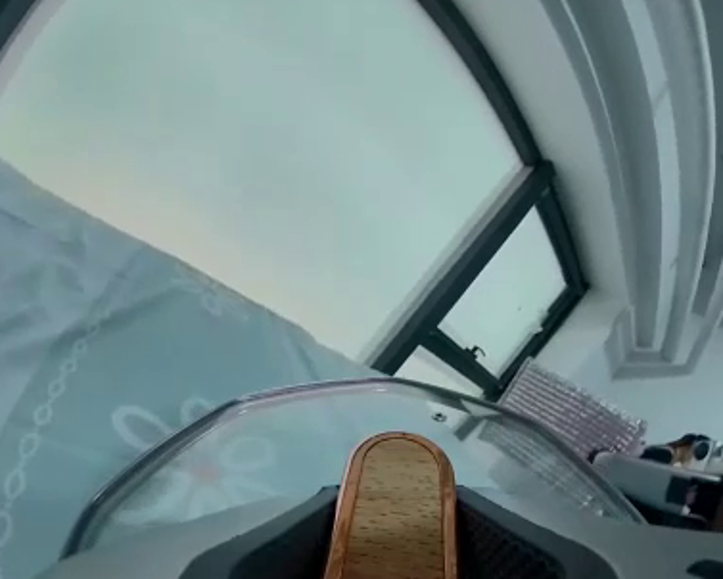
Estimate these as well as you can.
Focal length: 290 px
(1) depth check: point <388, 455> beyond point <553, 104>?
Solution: no
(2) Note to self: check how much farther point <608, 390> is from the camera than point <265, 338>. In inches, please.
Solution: 46.7 in
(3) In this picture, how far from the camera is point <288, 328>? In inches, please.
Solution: 23.5 in
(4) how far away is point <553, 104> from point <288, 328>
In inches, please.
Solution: 43.1 in
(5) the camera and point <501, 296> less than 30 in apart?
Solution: no
